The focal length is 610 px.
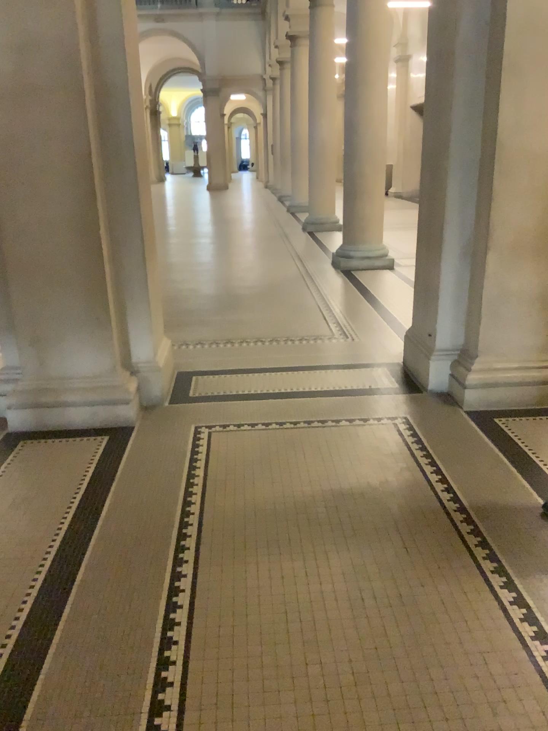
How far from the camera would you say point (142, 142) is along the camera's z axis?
3.68 meters

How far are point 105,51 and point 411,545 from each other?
2.88m

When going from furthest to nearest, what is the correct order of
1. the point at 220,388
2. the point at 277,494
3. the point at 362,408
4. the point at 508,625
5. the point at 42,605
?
the point at 220,388, the point at 362,408, the point at 277,494, the point at 42,605, the point at 508,625

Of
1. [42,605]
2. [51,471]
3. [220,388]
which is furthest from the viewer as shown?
[220,388]

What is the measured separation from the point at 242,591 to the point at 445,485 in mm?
1092

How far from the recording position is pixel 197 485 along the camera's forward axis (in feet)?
9.25

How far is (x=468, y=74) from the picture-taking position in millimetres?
3301

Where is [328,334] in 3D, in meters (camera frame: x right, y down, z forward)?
(0.45, -0.19, 4.99)

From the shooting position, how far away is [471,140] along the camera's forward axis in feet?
11.0

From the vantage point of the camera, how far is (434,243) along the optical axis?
3830 millimetres

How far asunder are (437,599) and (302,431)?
1.42 meters

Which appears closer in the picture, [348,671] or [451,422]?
[348,671]

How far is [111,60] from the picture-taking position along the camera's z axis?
3252 millimetres

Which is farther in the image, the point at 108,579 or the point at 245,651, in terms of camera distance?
the point at 108,579

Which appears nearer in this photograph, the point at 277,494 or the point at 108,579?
the point at 108,579

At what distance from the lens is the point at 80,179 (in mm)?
3215

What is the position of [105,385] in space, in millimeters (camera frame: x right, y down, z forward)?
(-954, 160, 3473)

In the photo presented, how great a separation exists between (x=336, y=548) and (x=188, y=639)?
2.23 feet

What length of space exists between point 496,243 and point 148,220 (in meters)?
2.08

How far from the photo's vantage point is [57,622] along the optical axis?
2.00 metres

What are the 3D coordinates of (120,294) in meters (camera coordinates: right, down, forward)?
(-0.89, -0.37, 3.52)

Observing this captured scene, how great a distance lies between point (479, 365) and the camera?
3.61 m

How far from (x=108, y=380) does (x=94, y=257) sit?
694mm
